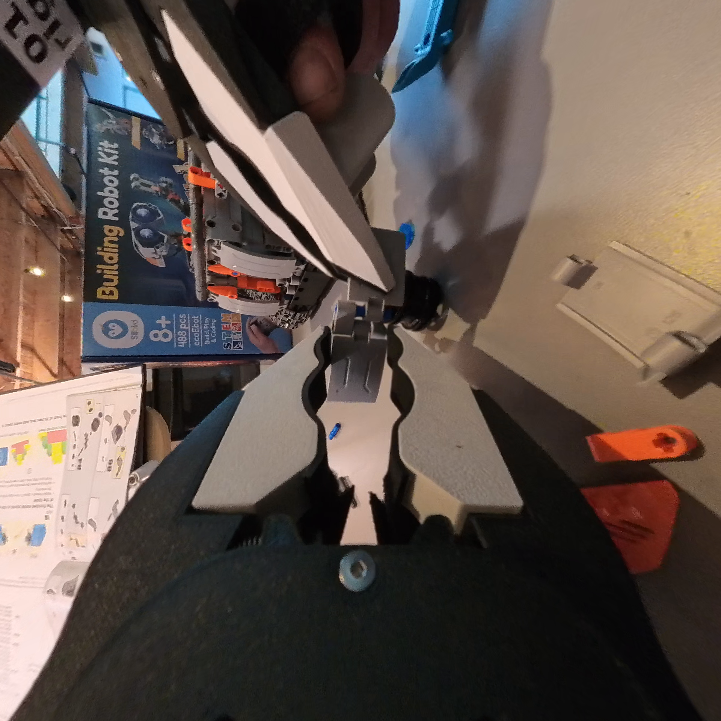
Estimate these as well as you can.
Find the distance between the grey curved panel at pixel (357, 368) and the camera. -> 13.4 cm.
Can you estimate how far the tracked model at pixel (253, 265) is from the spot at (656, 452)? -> 23.2 cm.
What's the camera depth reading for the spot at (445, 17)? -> 14.0 cm.
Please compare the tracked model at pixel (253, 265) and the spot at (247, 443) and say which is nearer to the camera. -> The spot at (247, 443).
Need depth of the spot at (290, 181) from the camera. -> 9.9 cm.
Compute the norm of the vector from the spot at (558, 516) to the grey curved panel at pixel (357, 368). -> 8.9 cm.
